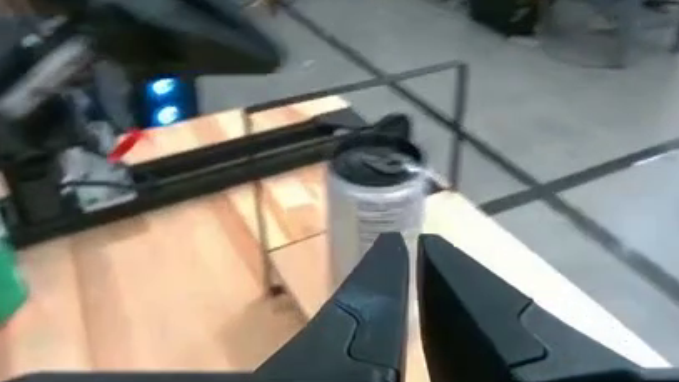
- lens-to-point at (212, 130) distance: 729mm
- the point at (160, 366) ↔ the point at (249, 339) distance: 69mm
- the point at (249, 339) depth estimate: 450mm
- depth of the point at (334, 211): 303mm
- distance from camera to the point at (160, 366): 432mm
